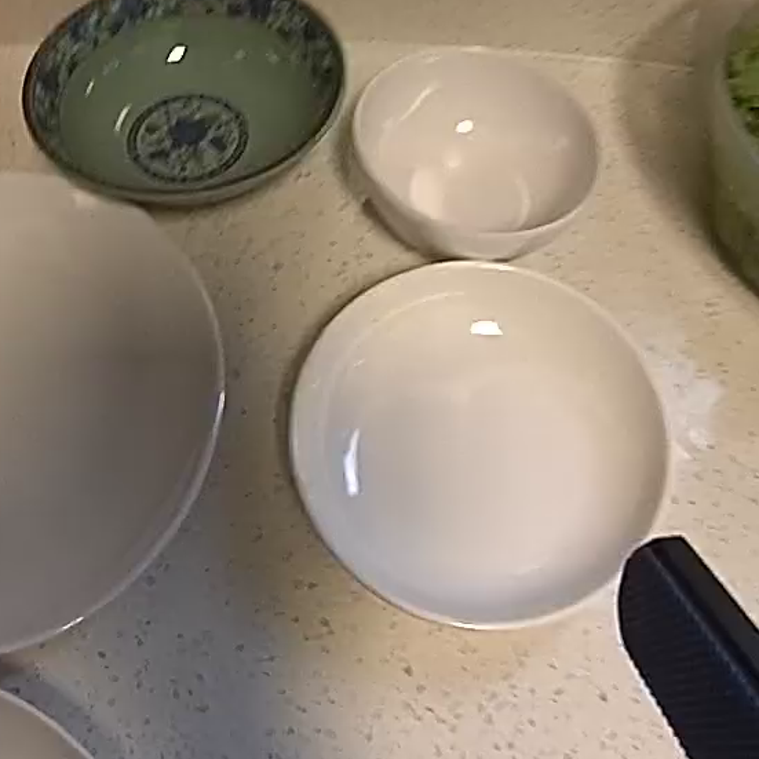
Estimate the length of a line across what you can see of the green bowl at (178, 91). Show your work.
Physical size ≈ 15.3 cm
Edges: (22, 88), (342, 88)
Apparent size = 342 - 22 = 320 px
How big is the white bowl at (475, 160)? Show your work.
Physical size ≈ 11.6 cm
Edges: (354, 154), (598, 154)
Apparent size = 598 - 354 = 244 px
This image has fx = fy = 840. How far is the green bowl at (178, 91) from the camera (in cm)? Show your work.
Depth = focal length · physical size / apparent size = 840 · 15.3 / 320 = 40.2 cm
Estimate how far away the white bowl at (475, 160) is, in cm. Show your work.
Depth = focal length · physical size / apparent size = 840 · 11.6 / 244 = 39.9 cm
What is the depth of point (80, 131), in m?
0.398
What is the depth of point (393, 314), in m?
0.355
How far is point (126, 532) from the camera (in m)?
0.323
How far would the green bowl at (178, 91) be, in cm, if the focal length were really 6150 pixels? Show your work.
Depth = focal length · physical size / apparent size = 6150 · 15.3 / 320 = 294.0 cm
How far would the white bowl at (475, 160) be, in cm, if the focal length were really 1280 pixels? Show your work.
Depth = focal length · physical size / apparent size = 1280 · 11.6 / 244 = 60.9 cm
